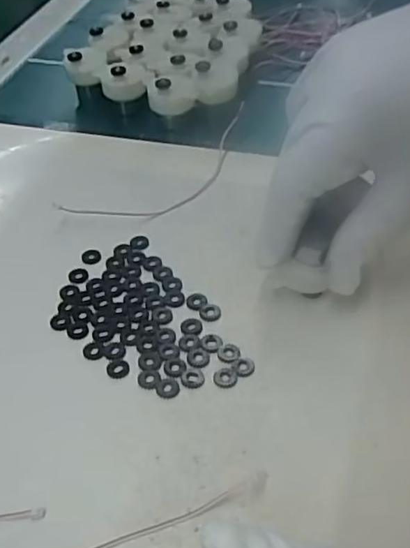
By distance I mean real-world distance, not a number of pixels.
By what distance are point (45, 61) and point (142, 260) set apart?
267 mm

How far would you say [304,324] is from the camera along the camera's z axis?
271 millimetres

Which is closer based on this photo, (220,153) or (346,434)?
(346,434)

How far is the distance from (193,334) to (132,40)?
27.6 centimetres

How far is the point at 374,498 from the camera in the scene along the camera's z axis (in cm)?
20.3

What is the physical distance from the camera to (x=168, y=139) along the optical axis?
402mm

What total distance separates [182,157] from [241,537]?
278mm

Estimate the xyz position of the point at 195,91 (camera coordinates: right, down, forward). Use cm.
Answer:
(-0.7, -11.8, 39.6)

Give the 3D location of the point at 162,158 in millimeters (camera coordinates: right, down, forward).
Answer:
(-29, -74, 384)

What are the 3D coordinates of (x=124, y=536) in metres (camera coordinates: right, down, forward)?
(-0.031, 0.100, 0.196)

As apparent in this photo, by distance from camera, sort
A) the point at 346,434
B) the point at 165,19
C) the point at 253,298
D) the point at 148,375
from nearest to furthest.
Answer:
the point at 346,434
the point at 148,375
the point at 253,298
the point at 165,19

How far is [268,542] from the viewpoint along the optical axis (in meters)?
0.154

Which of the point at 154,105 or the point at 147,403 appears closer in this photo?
the point at 147,403

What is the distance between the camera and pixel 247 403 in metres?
0.240

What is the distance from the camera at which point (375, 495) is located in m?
0.204

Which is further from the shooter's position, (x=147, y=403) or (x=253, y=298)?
(x=253, y=298)

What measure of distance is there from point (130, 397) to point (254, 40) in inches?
12.23

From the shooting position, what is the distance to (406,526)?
0.642 feet

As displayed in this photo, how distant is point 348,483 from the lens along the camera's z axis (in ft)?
0.684

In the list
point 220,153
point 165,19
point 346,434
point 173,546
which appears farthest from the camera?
point 165,19

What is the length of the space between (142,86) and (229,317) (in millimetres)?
209

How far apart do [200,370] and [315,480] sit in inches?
2.88

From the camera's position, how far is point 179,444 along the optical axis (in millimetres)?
226
